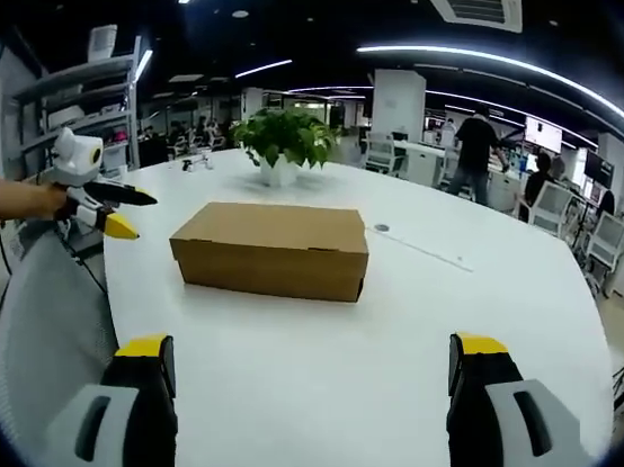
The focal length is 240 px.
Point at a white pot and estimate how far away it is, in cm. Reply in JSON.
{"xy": [281, 176], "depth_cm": 84.1}
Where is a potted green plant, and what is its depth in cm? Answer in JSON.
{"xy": [281, 140], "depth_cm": 74.2}
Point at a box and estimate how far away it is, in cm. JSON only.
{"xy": [301, 252], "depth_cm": 31.2}
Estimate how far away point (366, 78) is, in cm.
500.1
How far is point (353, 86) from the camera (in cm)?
523.3
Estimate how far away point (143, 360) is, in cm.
6.8
